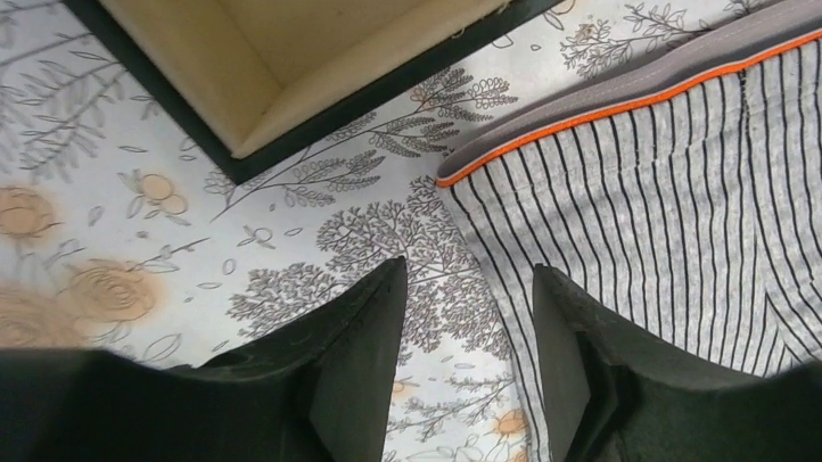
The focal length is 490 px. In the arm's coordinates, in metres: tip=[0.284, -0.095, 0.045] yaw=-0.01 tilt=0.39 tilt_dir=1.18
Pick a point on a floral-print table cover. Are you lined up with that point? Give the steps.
Floral-print table cover: at (156, 261)
Spot straight below the gripper: (454, 215)
Offset right in the image ≈ -0.109 m
Offset up in the image ≈ -0.011 m
Image right, in the arm's axes = (cos(yaw), sin(yaw)) = (cos(-0.01), sin(-0.01)) = (1.000, -0.010)
Image up, in the arm's axes = (-sin(yaw), cos(yaw)) = (0.010, 1.000)
Move = offset right · image right + offset up · image up = -0.109 · (1.000, -0.010) + (-0.011) · (0.010, 1.000) = (-0.109, -0.010) m
New position = tip + move = (0.284, -0.095) + (-0.109, -0.010) = (0.175, -0.105) m
Distance to move = √((-0.109)² + (-0.010)²) = 0.109 m
Lined up (within 0.02 m)? 0.109 ≥ 0.02, so no
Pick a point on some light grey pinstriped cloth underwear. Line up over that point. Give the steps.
Light grey pinstriped cloth underwear: at (737, 206)
Spot straight below the gripper: (454, 215)
Offset right in the image ≈ 0.115 m
Offset up in the image ≈ -0.004 m
Image right, in the arm's axes = (cos(yaw), sin(yaw)) = (cos(-0.01), sin(-0.01)) = (1.000, -0.010)
Image up, in the arm's axes = (-sin(yaw), cos(yaw)) = (0.010, 1.000)
Move = offset right · image right + offset up · image up = 0.115 · (1.000, -0.010) + (-0.004) · (0.010, 1.000) = (0.115, -0.005) m
New position = tip + move = (0.284, -0.095) + (0.115, -0.005) = (0.399, -0.100) m
Distance to move = √(0.115² + (-0.005)²) = 0.115 m
Lined up already (within 0.02 m)? 0.115 ≥ 0.02, so no
